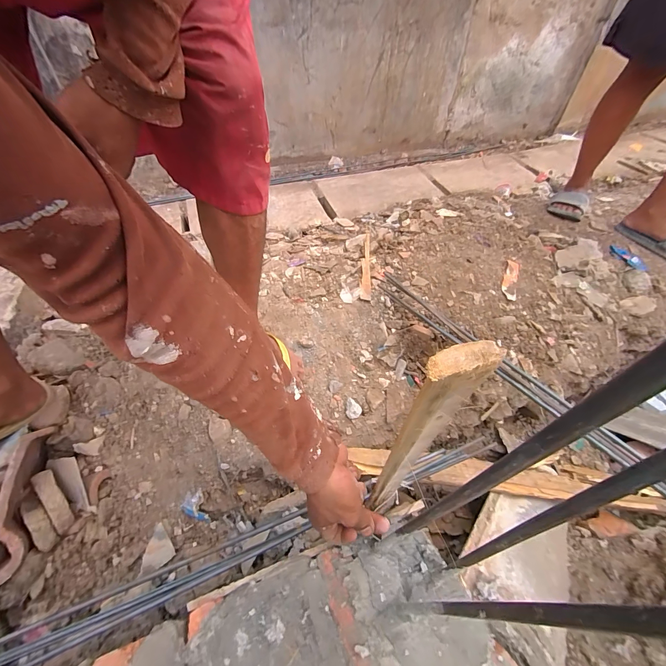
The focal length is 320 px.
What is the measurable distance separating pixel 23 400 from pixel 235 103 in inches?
22.50

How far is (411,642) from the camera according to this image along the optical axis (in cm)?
31.5

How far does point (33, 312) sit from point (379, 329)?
0.811 meters

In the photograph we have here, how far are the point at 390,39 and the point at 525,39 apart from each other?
34.14 inches

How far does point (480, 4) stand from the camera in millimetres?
1582

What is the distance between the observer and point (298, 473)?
29.1 centimetres

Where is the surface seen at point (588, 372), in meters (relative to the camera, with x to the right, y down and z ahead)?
(0.597, 0.093, 0.738)

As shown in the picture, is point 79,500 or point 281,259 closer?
point 79,500

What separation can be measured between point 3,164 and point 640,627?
0.283 meters

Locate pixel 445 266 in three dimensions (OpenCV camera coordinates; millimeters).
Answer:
(296, -176, 830)

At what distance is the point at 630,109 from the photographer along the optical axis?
97.3cm

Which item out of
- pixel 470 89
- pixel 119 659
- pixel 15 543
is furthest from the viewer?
pixel 470 89

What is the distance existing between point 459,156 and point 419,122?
0.333 metres

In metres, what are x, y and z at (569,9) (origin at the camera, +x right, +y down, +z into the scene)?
(1.300, -1.777, 1.729)

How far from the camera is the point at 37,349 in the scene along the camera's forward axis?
2.109 ft

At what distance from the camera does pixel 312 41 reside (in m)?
1.451

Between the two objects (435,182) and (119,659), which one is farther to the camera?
(435,182)

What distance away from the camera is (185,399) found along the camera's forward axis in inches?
24.35

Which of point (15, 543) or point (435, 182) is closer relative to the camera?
point (15, 543)

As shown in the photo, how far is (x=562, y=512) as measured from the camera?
0.151 m

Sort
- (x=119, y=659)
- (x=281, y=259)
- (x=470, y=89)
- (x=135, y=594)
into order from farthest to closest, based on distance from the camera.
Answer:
(x=470, y=89) → (x=281, y=259) → (x=135, y=594) → (x=119, y=659)

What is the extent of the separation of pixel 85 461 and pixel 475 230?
3.692ft

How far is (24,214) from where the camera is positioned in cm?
14.6
